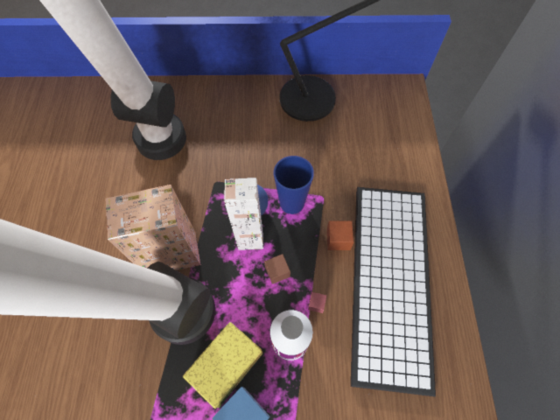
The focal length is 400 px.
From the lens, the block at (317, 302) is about 66.1 cm away.
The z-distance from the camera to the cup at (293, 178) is 73.5 cm.
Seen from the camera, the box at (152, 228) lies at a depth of 55.0 cm.
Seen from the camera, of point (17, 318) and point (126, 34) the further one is point (126, 34).
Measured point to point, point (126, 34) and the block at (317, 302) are 65.6 cm apart.
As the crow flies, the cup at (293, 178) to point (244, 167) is 12.5 cm.
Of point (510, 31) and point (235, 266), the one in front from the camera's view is point (235, 266).
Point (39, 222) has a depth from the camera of 75.8 cm.
